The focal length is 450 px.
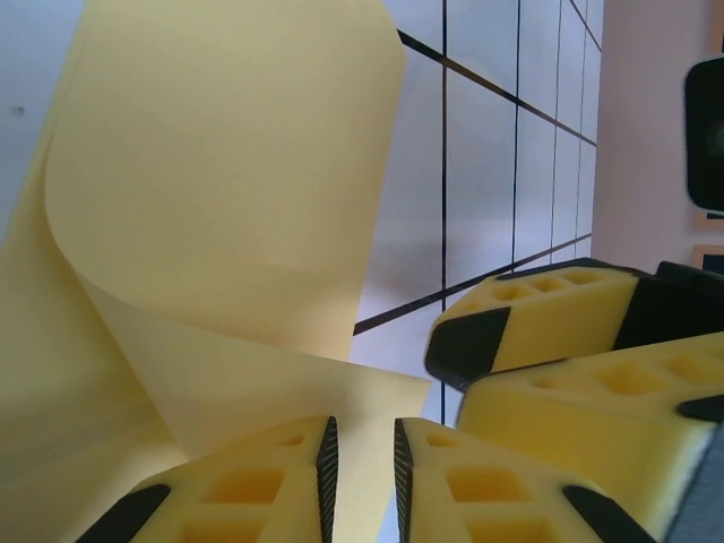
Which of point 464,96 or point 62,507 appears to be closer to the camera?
point 62,507

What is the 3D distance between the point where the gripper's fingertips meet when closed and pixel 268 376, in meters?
0.036

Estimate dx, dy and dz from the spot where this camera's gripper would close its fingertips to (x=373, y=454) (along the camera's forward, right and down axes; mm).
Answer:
(65, 4, 30)

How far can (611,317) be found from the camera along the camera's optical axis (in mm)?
127

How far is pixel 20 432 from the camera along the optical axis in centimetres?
7.4

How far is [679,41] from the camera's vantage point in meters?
0.503

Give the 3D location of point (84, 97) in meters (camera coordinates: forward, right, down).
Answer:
(0.078, -0.049, -0.031)

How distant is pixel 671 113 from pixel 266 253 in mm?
583

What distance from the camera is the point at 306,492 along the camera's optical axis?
62 mm

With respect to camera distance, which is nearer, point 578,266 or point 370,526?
point 578,266

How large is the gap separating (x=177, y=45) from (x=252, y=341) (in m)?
0.069

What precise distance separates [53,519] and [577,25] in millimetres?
470

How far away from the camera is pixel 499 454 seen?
7.3 centimetres

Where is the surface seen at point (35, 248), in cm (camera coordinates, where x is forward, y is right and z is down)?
(7.4, -5.4, -0.4)

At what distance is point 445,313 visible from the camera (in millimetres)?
123

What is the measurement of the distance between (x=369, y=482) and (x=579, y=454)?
0.098 metres

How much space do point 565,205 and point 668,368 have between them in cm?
34.0

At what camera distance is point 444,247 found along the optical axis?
200 mm

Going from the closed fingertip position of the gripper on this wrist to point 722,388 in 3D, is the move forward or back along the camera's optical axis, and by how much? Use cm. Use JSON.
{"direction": "back", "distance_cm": 1.7}

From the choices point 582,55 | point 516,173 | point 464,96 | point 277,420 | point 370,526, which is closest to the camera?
point 277,420

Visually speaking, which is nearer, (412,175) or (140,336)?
(140,336)

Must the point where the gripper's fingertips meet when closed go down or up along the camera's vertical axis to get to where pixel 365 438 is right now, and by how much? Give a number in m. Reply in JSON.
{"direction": "down", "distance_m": 0.022}

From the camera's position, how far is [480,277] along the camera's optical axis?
0.782 feet

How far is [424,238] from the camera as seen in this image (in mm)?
185

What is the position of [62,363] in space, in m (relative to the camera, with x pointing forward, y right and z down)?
(0.079, -0.053, 0.016)

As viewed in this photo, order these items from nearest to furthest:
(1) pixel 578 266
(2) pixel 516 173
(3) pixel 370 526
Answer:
(1) pixel 578 266, (3) pixel 370 526, (2) pixel 516 173

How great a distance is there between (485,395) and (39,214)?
0.285 ft
